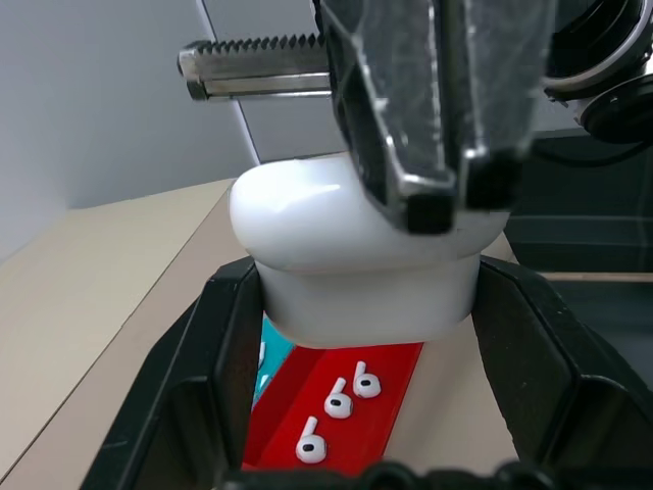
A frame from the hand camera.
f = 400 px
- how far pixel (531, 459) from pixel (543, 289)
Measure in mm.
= 30
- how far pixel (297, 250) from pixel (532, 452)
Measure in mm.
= 53
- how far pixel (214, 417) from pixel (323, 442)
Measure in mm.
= 209
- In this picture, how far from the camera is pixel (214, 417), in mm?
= 63
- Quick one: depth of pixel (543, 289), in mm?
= 74
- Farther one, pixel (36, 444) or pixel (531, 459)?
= pixel (36, 444)
